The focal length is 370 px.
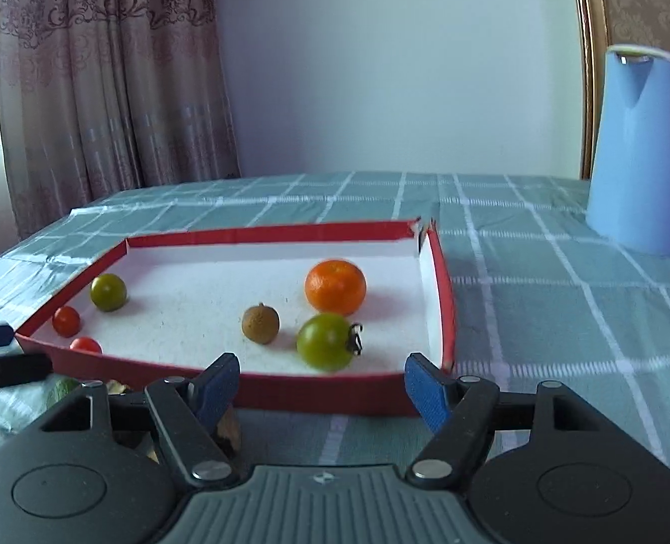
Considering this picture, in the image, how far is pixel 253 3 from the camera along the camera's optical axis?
3.478 feet

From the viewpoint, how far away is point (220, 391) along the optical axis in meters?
0.11

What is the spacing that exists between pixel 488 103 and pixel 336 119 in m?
0.49

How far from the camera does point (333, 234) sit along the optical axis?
343 mm

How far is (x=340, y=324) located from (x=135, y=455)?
0.16 meters

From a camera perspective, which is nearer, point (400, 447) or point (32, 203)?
point (400, 447)

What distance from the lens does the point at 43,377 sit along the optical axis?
166 millimetres

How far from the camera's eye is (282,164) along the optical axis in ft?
4.36

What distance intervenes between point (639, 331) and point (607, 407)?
92mm

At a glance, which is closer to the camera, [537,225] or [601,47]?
[537,225]

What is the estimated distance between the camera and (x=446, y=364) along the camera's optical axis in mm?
171

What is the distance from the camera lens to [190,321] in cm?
27.6

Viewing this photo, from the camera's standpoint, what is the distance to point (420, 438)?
170 millimetres

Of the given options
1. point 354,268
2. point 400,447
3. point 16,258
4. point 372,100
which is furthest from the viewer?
point 372,100

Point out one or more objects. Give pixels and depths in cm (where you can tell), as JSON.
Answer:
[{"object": "tray", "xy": [327, 390], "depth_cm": 17.6}, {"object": "glossy green tomato", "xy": [325, 341], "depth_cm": 20.8}, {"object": "smooth pale-blue kettle", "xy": [641, 152]}, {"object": "rough brown longan", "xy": [260, 323], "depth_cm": 23.9}, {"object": "olive-green round tomato", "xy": [109, 291], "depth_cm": 28.5}, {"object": "dimpled orange mandarin", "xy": [336, 286], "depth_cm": 25.6}]

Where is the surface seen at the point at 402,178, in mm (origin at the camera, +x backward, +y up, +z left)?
(-608, 155, -113)

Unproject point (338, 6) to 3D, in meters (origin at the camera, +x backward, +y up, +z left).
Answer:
(-0.961, 0.830, -0.017)

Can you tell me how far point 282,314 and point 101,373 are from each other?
0.14 metres
